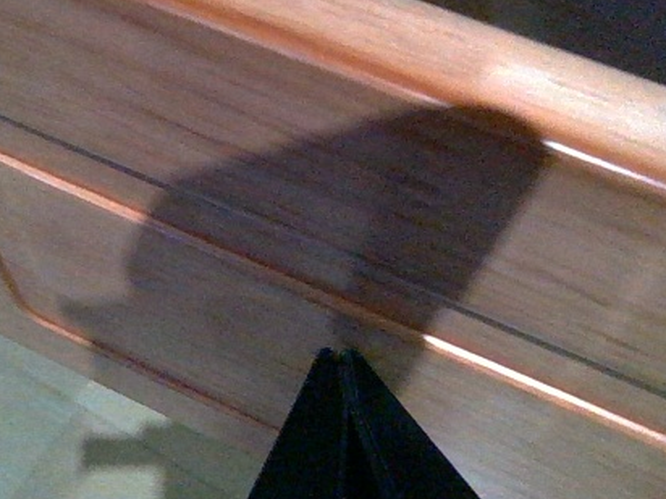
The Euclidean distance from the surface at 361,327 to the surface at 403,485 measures 0.03 m.
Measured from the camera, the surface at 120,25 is 0.07 m away.
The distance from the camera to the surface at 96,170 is 0.09 m.
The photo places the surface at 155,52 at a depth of 0.07 m.
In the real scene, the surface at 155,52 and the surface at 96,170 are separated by 0.03 m, point to point.
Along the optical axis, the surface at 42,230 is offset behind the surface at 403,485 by 0.04 m.
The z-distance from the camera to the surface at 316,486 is 0.07 m.
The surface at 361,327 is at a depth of 0.10 m.
